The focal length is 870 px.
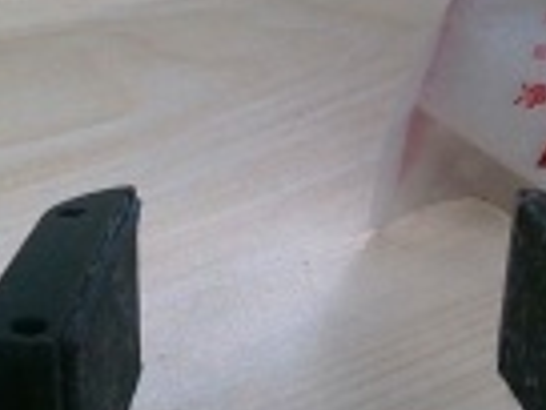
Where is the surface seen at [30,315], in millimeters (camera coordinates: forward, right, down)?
(79, -22, 10)

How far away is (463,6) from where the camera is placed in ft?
0.440

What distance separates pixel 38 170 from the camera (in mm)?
173

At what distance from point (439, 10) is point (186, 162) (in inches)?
3.14

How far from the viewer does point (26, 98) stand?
0.604 ft

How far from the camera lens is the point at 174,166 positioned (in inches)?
7.00

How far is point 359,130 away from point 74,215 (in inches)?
3.84

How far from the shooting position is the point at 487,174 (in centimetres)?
17.2

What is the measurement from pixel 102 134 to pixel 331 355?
0.218 ft

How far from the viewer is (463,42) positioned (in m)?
0.139

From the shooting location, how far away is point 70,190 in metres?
0.171

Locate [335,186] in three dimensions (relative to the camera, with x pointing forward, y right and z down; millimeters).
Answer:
(179, 13, -3)

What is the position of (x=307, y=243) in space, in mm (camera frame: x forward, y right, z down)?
(170, 7, 8)

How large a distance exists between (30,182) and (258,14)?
2.78 inches

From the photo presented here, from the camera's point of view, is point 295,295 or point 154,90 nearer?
point 295,295

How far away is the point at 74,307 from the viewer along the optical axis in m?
0.081

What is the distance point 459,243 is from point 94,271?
101mm

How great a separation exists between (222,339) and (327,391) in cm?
2.1

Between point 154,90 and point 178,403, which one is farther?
point 154,90

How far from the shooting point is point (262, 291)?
162 millimetres
